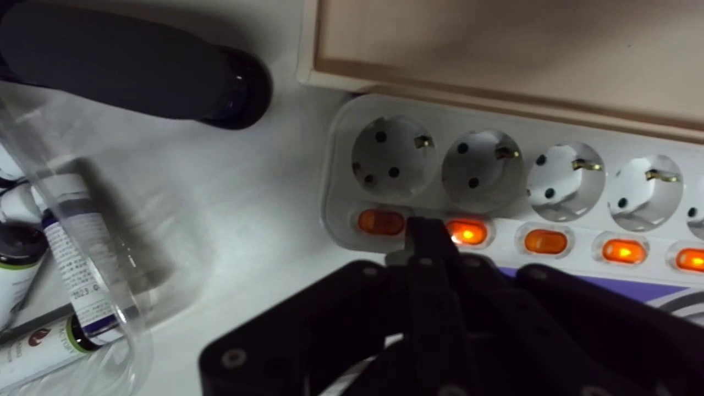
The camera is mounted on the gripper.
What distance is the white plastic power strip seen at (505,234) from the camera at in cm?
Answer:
19.9 cm
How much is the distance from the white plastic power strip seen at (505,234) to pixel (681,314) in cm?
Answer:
16.0 cm
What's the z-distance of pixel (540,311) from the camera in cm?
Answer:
9.7 cm
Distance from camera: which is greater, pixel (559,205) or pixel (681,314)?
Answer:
pixel (681,314)
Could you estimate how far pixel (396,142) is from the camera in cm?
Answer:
19.9 cm
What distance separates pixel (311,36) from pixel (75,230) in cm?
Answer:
14.3 cm
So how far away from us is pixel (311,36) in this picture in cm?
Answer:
18.5 cm
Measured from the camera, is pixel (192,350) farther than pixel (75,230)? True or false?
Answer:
true
